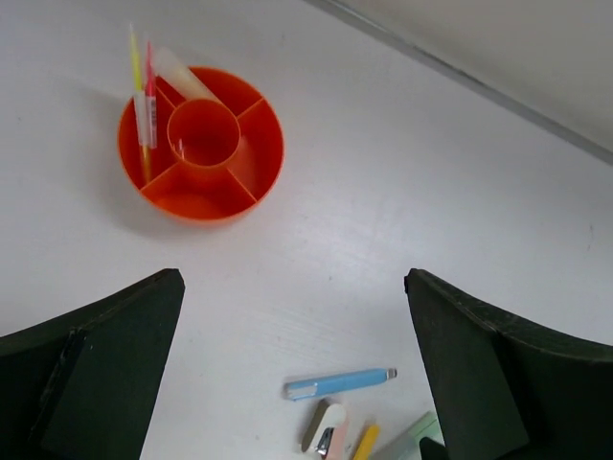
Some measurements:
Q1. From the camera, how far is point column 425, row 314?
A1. That's 12.9 cm.

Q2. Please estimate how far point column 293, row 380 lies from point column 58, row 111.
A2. Roughly 39.5 cm.

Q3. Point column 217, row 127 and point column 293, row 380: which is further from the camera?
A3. Point column 293, row 380 lies farther out.

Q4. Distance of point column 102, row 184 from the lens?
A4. Close to 40.4 cm.

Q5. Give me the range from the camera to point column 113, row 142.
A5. Somewhere near 41.1 cm.

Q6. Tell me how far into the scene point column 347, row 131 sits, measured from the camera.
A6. Roughly 48.8 cm from the viewpoint.

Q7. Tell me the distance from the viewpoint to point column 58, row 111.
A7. Its depth is about 40.0 cm.

